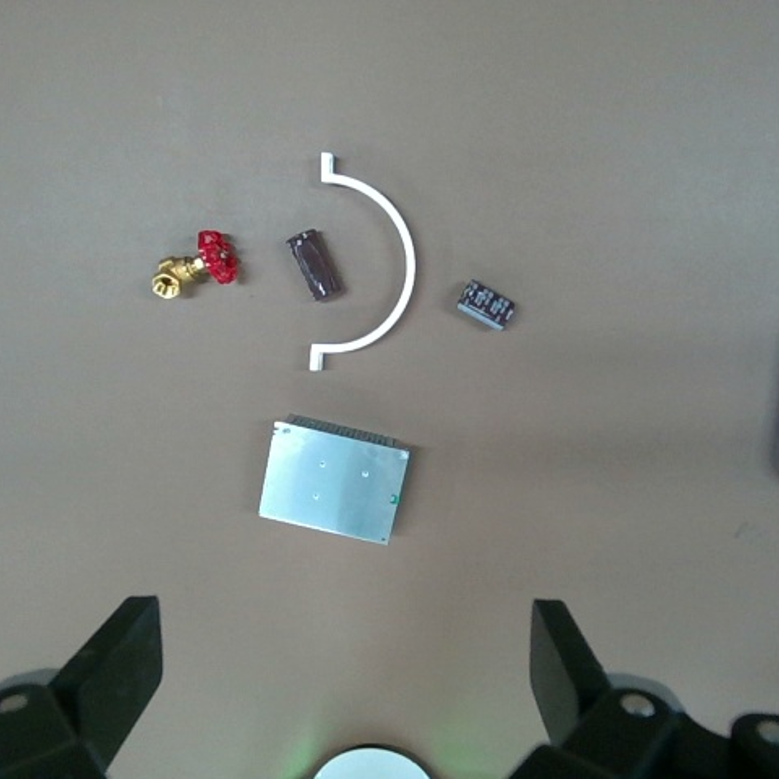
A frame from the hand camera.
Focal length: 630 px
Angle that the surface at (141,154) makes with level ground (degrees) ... 0
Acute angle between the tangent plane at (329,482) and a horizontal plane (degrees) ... 0
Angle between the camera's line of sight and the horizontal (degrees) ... 79
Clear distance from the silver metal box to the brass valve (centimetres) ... 14.8
